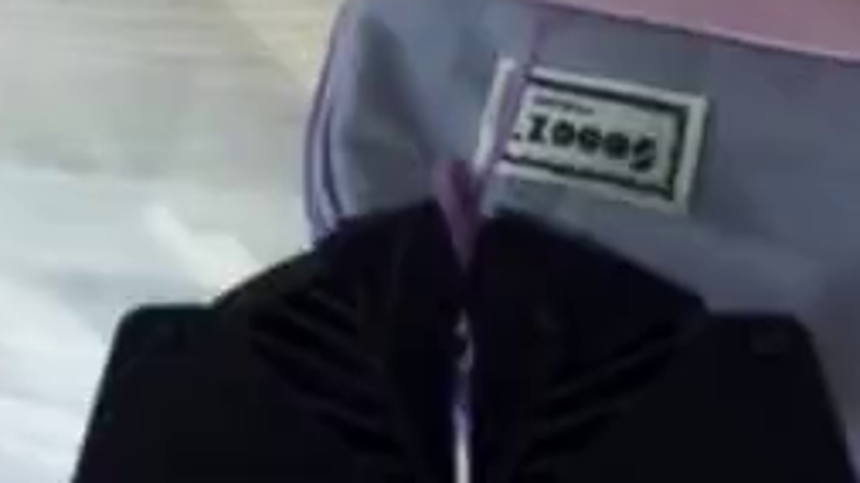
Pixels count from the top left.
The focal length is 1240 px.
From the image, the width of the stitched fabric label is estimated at 0.020 m.
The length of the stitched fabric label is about 0.040 m.
